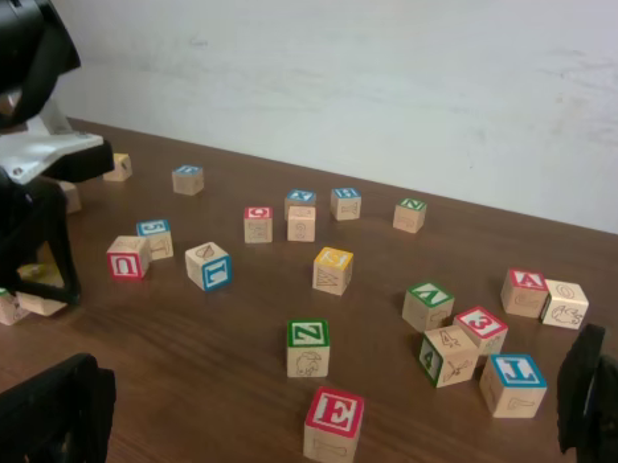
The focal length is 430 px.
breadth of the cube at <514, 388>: 0.042 m.
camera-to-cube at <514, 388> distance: 0.283 m.
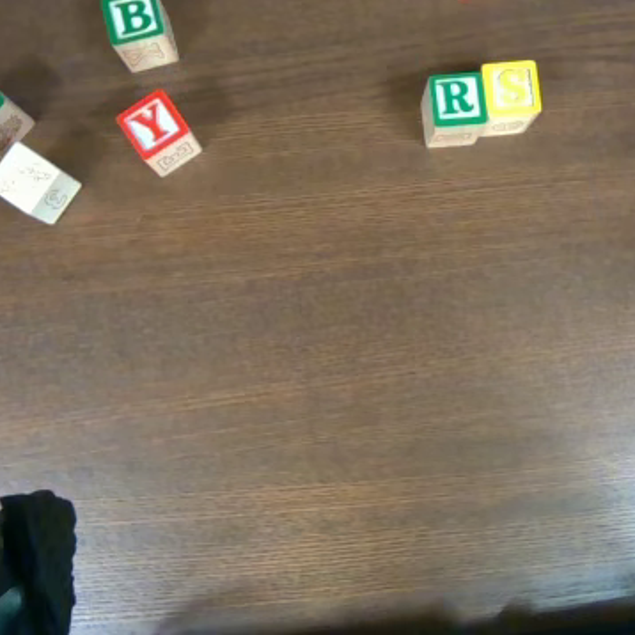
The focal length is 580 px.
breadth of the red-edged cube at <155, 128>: 0.029 m.
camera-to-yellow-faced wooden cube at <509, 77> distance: 0.317 m.
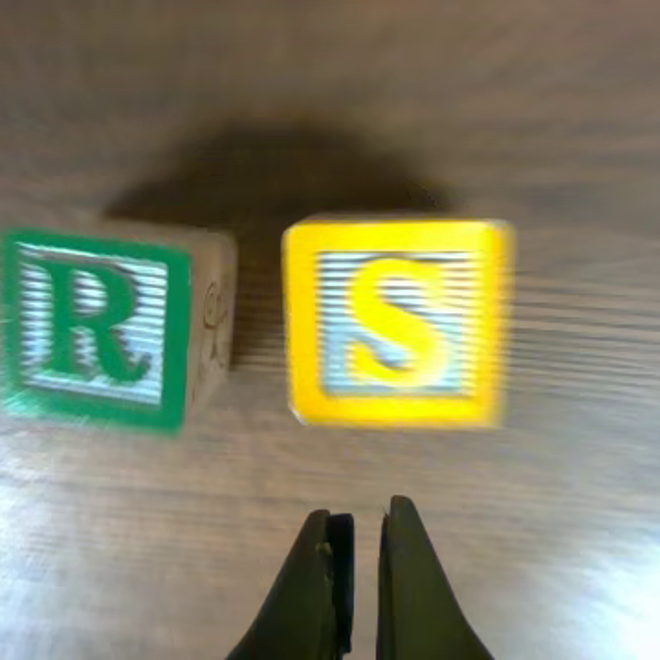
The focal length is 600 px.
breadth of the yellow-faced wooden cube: 0.031 m.
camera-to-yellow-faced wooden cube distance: 0.084 m.
